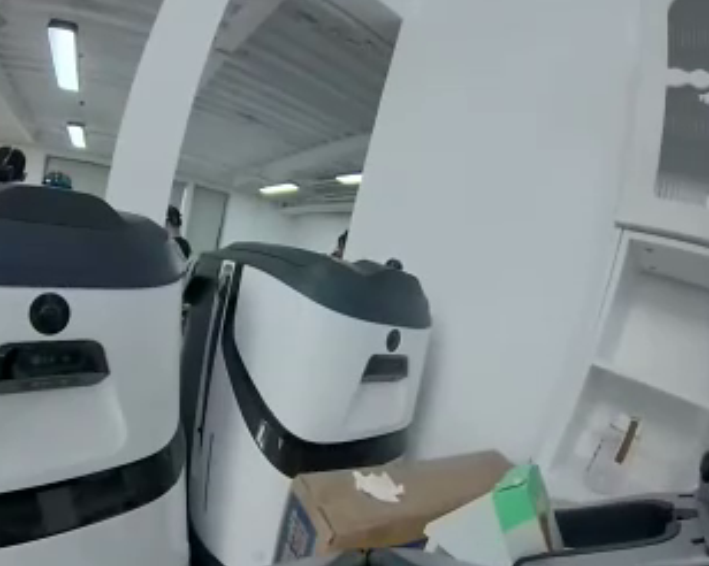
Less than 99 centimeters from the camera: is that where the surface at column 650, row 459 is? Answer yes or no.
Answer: yes
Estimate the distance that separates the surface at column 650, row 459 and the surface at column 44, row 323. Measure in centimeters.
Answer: about 113.2 centimeters
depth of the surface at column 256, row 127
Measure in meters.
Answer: about 3.950 meters
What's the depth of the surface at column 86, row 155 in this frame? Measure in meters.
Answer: about 4.040 meters
